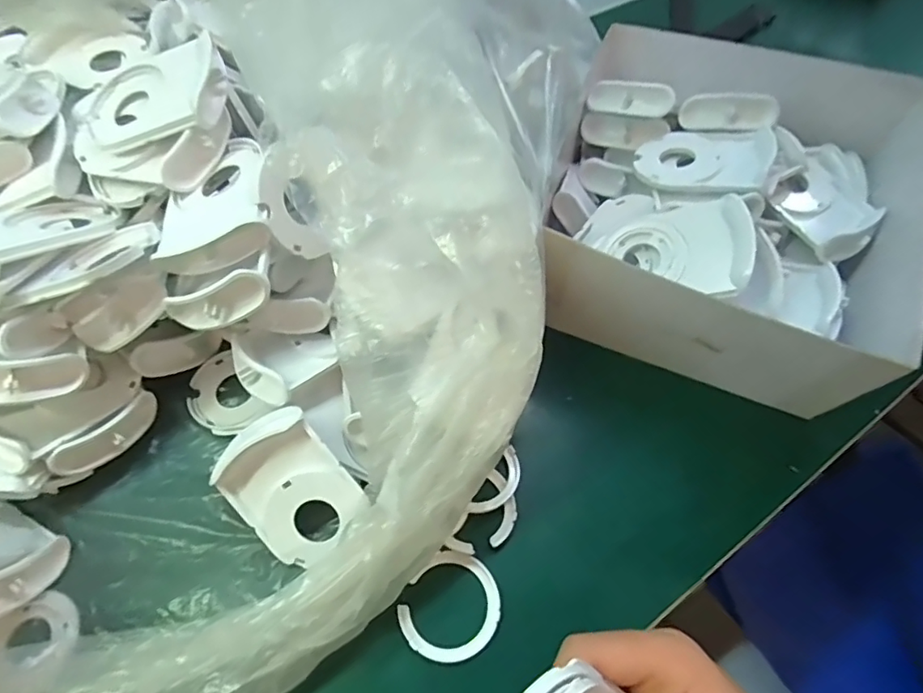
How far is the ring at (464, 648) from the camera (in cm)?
28.1
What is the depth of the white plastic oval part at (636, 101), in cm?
37.0
